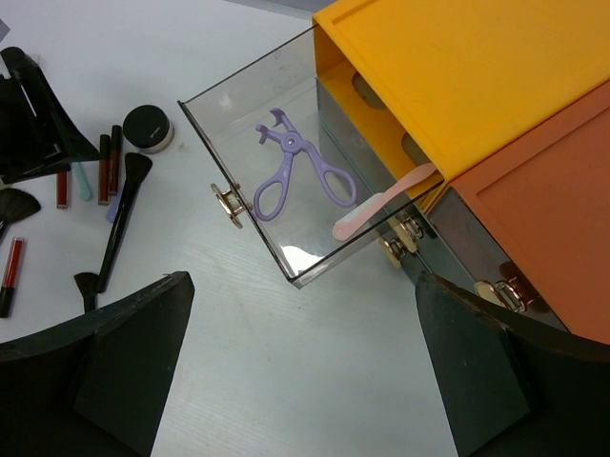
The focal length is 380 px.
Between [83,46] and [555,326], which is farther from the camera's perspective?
[83,46]

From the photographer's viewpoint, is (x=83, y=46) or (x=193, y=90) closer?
(x=193, y=90)

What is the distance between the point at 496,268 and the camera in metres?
0.250

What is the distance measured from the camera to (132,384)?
99 mm

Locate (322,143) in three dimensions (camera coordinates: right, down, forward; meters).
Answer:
(0.018, -0.072, 0.322)

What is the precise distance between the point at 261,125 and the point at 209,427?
33.7 centimetres

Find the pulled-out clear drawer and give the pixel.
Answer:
(286, 162)

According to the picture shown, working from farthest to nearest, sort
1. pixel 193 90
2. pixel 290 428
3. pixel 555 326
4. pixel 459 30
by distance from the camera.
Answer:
pixel 193 90
pixel 290 428
pixel 459 30
pixel 555 326

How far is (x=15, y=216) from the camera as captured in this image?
1.638 feet

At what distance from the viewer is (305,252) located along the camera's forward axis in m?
0.302

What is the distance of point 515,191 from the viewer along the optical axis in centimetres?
23.4

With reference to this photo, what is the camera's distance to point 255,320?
1.476ft

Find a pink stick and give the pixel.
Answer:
(382, 205)

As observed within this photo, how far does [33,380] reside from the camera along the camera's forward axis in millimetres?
64

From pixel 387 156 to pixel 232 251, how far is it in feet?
0.792

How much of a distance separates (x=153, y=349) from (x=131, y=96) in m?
0.534

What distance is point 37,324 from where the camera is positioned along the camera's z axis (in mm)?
464

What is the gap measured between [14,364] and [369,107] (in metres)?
0.319

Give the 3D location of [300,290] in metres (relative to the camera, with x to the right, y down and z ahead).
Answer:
(-0.001, 0.077, 0.456)
